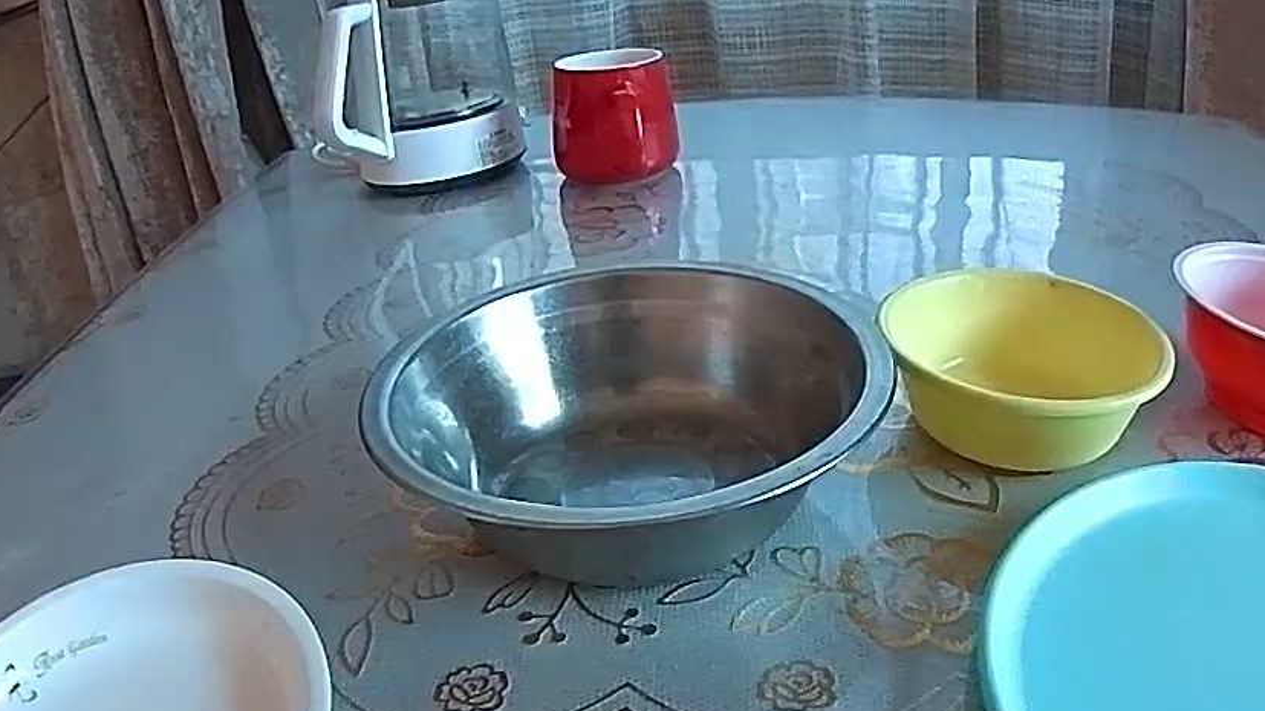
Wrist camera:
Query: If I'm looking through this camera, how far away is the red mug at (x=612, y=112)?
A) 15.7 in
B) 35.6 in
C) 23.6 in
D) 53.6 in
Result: C) 23.6 in
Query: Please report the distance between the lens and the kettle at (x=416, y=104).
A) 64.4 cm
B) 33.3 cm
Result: A) 64.4 cm
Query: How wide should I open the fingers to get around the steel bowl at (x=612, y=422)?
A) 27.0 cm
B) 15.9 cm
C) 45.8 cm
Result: B) 15.9 cm
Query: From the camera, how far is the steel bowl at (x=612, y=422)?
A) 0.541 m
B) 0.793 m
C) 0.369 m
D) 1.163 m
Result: C) 0.369 m
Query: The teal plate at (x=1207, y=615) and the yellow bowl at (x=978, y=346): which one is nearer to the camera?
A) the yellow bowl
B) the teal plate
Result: B) the teal plate
